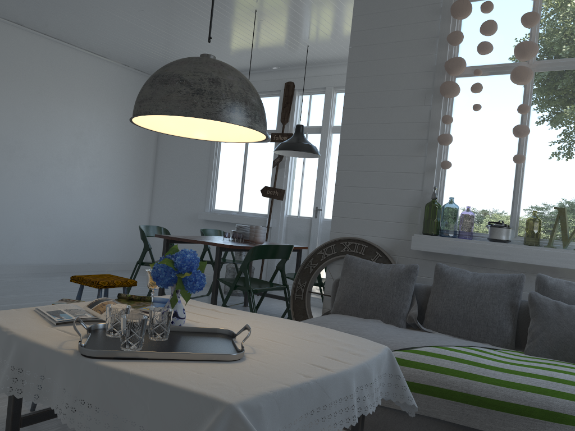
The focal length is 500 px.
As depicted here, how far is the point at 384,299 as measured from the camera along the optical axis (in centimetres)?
374

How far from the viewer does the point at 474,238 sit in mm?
4076

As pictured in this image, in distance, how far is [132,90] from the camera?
9.05 m

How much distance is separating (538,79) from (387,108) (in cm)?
123

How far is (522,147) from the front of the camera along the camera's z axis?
3939mm

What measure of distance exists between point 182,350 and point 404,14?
12.5ft

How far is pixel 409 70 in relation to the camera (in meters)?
4.43

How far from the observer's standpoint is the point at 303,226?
7.77m

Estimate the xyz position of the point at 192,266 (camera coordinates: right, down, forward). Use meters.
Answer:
(-0.40, 0.18, 2.11)

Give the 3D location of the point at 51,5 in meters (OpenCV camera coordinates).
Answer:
(-3.04, -2.82, 6.42)

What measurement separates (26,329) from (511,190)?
3.54 m

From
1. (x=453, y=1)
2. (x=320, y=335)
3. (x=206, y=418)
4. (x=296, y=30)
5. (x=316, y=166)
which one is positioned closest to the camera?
(x=206, y=418)

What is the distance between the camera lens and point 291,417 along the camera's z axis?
160 cm

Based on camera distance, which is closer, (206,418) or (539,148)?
(206,418)

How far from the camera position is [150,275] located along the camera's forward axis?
2.45m

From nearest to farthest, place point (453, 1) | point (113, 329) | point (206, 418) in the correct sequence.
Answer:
point (206, 418)
point (113, 329)
point (453, 1)

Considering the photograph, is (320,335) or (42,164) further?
(42,164)

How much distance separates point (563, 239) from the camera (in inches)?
143

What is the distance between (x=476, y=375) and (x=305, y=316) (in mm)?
2135

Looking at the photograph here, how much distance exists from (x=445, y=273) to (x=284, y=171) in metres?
4.56

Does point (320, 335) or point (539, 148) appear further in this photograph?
point (539, 148)

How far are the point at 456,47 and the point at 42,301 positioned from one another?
5.17 metres

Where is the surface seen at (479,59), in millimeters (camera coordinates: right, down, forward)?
(1610, -1380, 4168)
